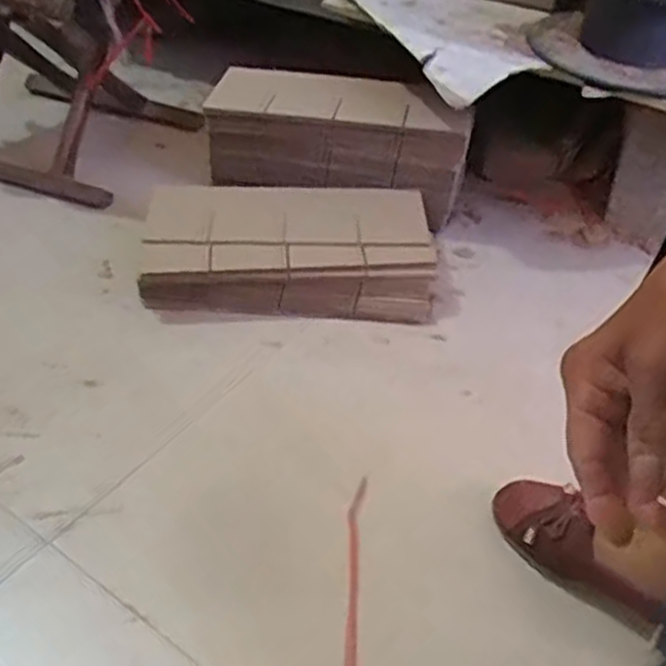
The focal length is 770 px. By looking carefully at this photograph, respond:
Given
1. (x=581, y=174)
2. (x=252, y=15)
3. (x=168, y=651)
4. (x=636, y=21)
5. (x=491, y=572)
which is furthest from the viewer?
(x=252, y=15)

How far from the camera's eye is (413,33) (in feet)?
3.209

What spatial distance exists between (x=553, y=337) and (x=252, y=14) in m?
0.717

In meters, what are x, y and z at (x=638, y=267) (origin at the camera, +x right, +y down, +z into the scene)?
(0.408, -0.088, 1.040)

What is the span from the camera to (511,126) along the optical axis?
1155 mm

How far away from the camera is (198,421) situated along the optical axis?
80.1 cm

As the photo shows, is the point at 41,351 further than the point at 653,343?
Yes

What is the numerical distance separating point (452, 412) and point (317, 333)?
0.578 feet

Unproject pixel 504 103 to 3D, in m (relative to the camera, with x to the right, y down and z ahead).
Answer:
(0.257, -0.344, 1.162)

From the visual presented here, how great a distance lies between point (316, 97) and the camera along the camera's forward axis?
1.055 m

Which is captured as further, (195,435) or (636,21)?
(636,21)

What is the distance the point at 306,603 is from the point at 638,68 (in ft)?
2.277

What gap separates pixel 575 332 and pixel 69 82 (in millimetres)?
1009

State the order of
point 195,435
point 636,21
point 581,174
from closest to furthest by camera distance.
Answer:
point 195,435, point 636,21, point 581,174

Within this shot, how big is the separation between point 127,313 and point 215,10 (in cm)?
55.8

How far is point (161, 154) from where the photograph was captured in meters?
1.264

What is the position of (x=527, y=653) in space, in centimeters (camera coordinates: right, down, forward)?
(16.4, 27.1, 65.4)

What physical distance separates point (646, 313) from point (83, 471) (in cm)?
56.7

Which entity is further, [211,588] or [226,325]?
[226,325]

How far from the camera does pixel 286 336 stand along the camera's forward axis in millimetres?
888

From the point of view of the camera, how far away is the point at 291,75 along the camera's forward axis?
1.093 meters

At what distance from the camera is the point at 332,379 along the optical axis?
2.740 ft

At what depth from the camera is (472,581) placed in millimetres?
690
